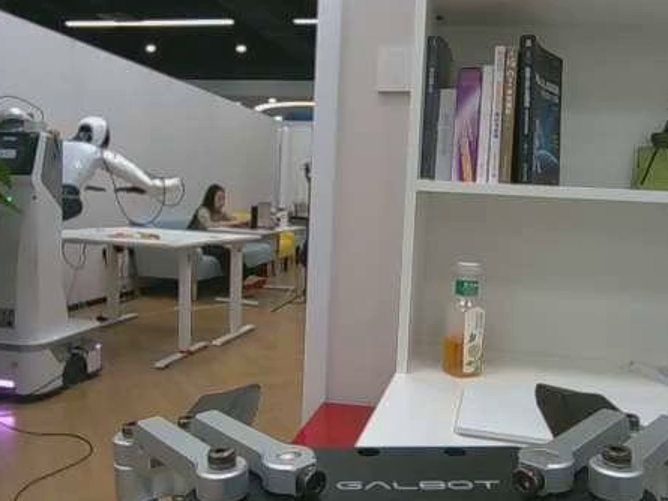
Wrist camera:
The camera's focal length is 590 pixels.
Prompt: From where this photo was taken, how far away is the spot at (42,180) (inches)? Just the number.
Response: 113.9

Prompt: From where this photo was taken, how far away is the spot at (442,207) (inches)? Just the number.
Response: 48.6

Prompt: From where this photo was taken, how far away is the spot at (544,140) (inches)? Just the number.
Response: 41.9

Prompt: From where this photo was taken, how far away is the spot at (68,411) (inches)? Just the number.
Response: 111.2

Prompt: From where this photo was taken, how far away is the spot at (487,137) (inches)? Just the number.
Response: 40.5

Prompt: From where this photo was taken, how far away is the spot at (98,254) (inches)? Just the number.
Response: 204.7

